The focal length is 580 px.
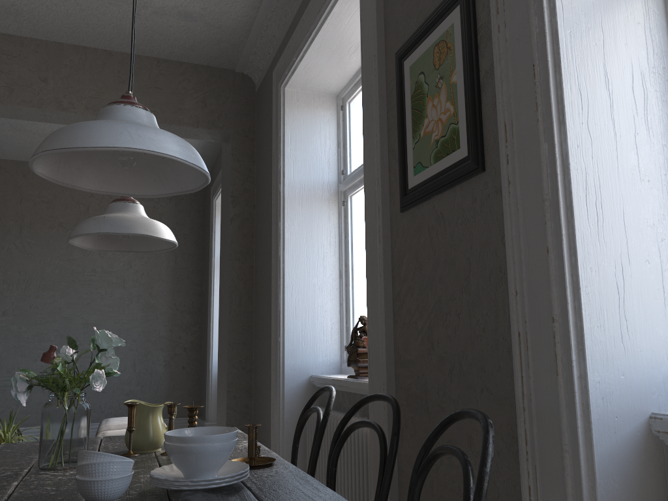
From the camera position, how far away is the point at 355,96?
379cm

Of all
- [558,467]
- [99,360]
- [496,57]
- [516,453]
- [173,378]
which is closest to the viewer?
[558,467]

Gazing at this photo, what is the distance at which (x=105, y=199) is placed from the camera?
23.0 ft

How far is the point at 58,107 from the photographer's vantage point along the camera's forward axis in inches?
162

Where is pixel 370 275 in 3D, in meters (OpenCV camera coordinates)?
(0.04, 0.10, 2.27)

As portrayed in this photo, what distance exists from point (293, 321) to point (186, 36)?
2226 millimetres

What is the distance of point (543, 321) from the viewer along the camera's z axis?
1320 millimetres

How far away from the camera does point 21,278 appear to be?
6536 millimetres

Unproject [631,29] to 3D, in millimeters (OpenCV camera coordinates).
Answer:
(684, -557, 1453)

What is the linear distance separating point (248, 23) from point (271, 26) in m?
0.17

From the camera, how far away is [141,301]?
697cm

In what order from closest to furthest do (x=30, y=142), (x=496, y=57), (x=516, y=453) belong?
(x=516, y=453), (x=496, y=57), (x=30, y=142)

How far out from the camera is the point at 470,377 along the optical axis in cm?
164

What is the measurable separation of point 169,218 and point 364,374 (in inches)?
196

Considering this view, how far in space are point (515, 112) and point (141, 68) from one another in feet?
12.2

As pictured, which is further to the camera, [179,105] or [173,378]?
[173,378]

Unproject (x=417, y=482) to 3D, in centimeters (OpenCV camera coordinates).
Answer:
(14, 57, 141)

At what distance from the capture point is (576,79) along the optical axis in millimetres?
1353

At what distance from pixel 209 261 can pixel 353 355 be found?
436cm

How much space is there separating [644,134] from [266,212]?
121 inches

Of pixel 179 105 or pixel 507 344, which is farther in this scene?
pixel 179 105

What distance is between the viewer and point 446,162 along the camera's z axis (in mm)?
1797
